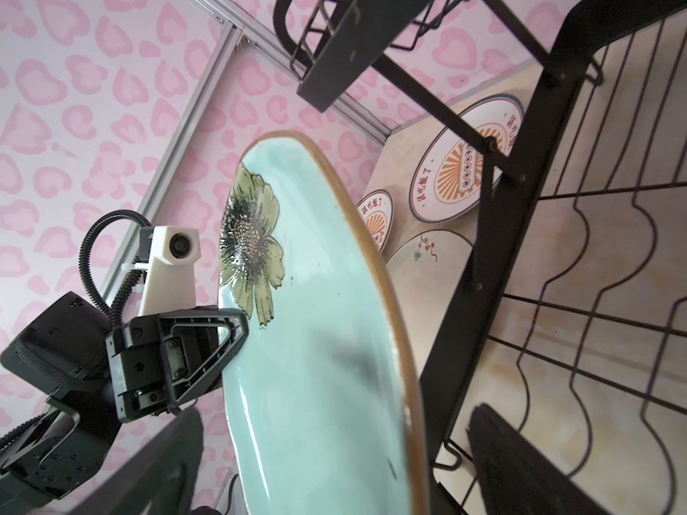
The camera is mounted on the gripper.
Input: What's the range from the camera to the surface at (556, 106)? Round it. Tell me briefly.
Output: 0.26 meters from the camera.
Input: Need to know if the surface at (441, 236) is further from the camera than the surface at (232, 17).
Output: nope
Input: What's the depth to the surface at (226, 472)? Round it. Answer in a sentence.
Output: I'd say 0.70 meters.
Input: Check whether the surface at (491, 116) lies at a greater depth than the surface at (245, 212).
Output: yep
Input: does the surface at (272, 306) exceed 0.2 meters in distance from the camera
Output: nope
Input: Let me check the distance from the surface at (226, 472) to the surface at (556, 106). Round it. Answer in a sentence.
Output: It comes to 0.91 meters.
